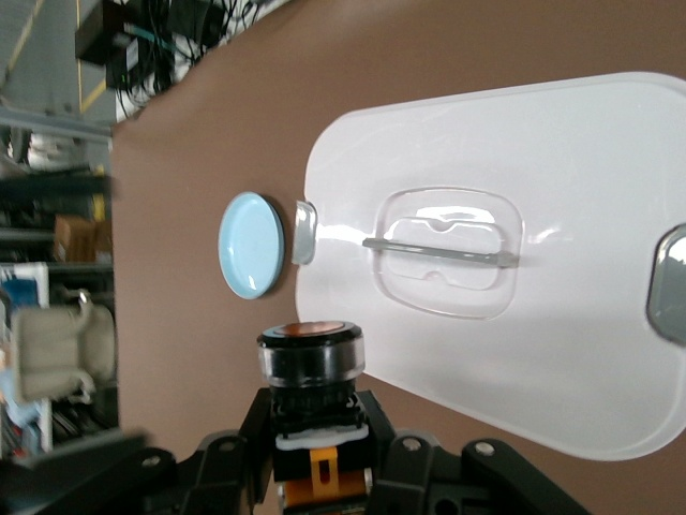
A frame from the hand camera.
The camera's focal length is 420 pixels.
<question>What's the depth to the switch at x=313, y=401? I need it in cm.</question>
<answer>12.3 centimeters</answer>
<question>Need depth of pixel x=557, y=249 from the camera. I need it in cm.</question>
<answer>26.0 centimeters</answer>
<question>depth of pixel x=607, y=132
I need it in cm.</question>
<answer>24.1 centimeters</answer>
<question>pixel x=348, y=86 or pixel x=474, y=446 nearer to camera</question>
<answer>pixel x=474, y=446</answer>
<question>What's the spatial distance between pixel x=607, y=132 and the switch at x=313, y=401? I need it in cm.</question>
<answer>23.3 centimeters</answer>
